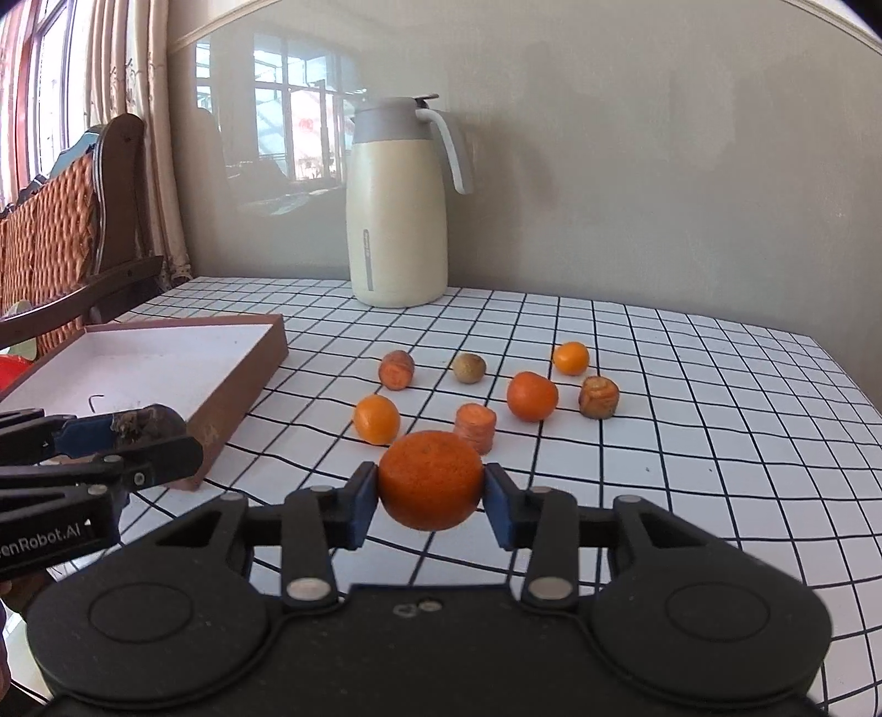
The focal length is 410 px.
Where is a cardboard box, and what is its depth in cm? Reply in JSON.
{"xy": [209, 367], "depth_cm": 39.4}
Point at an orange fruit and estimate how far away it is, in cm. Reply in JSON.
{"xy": [430, 479], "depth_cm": 12.2}
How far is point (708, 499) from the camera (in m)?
0.22
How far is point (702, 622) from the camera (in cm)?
4.3
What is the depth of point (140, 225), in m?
0.69
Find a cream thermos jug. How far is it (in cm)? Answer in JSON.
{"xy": [396, 215], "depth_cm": 46.8}
